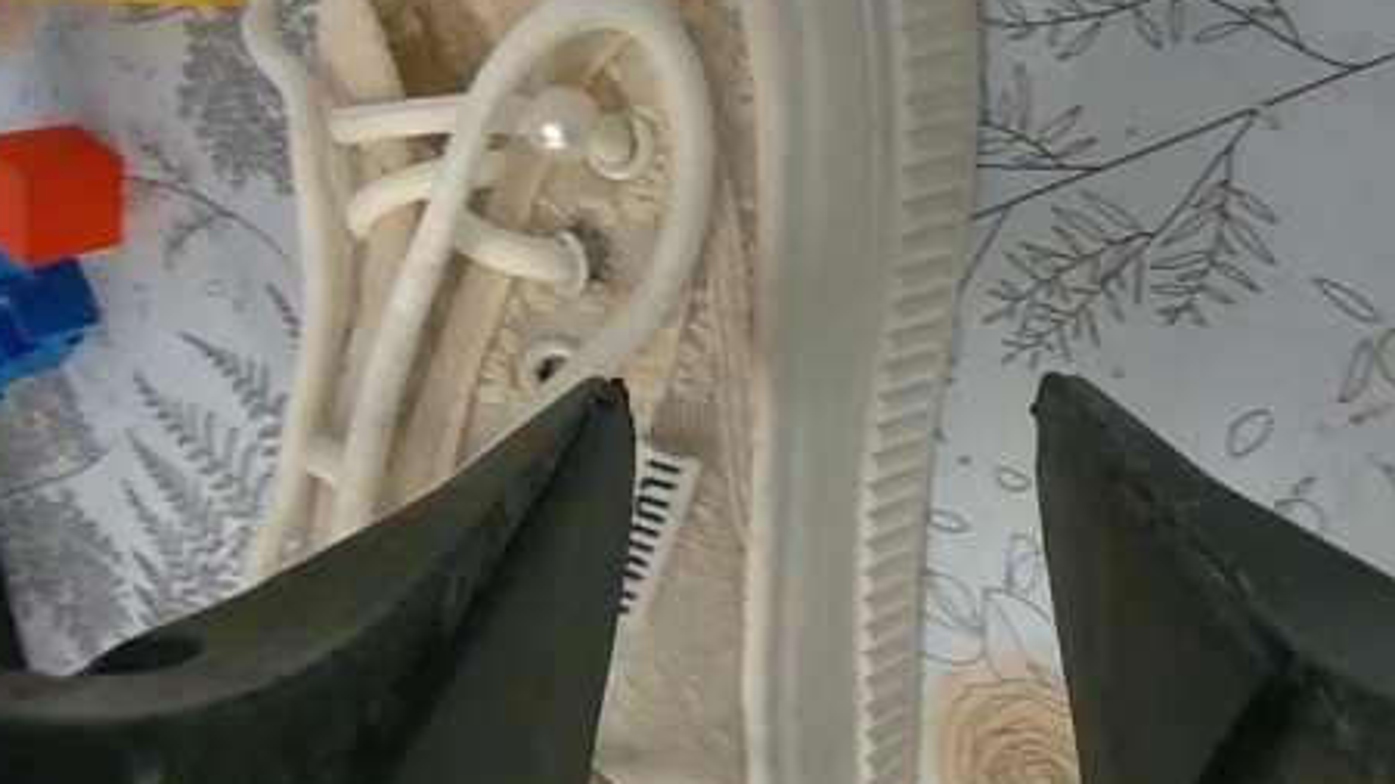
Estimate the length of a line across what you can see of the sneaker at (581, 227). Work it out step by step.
True span ≈ 9.7 cm
Edges: (302, 227), (962, 227)
Span in pixels = 962 - 302 = 660 px
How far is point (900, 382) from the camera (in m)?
0.197
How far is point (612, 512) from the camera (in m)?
0.132
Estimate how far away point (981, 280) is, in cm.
20.9
